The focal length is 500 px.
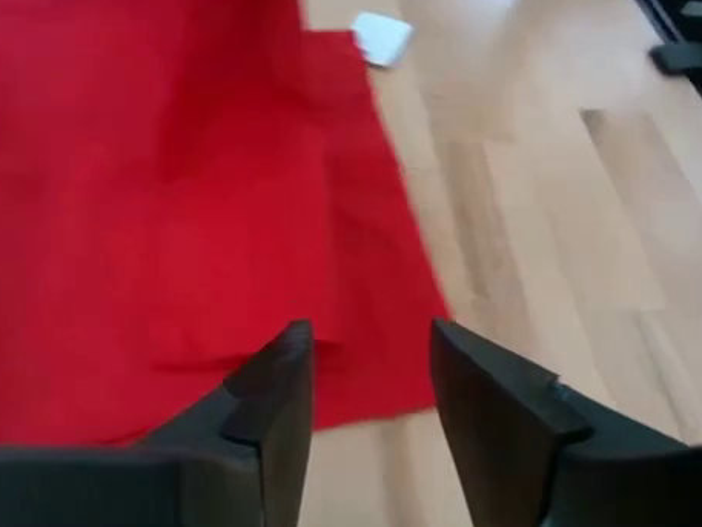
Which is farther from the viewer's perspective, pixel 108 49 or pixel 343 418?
pixel 108 49

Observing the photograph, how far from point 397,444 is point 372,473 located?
0.01 m

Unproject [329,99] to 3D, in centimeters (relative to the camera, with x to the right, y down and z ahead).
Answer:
(-1.2, -8.8, 26.6)

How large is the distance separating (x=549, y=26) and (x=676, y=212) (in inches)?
6.28

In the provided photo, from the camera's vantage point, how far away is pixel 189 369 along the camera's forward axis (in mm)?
177

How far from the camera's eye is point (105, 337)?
178 millimetres

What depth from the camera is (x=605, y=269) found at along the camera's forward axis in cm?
23.6

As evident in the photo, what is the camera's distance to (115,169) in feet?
0.71

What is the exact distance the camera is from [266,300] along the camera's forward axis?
197 mm

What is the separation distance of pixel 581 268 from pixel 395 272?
89mm

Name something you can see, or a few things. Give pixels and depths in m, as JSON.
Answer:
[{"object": "small white tag", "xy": [378, 39], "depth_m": 0.304}]

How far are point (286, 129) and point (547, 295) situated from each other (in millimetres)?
145

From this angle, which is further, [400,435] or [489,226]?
[489,226]

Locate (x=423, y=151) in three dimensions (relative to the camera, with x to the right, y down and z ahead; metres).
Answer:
(0.037, -0.058, 0.259)

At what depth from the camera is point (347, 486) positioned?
0.17 meters

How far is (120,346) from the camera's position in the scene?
17.7 centimetres

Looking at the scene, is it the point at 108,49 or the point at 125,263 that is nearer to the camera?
the point at 125,263

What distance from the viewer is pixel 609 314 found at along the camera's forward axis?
0.22m
